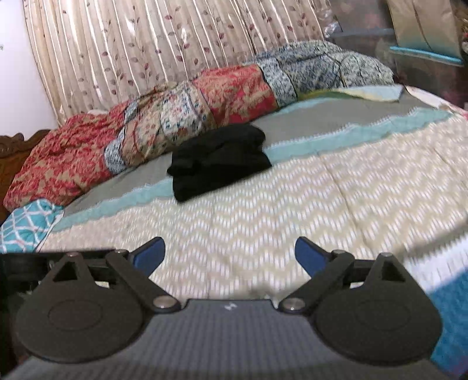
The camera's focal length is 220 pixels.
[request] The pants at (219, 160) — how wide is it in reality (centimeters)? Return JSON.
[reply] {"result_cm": 21.8}
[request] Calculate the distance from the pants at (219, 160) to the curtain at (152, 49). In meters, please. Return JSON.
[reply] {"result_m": 1.083}
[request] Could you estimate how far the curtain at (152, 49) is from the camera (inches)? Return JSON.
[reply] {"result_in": 41.0}
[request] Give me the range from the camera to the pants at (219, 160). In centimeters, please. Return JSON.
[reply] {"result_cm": 41.9}
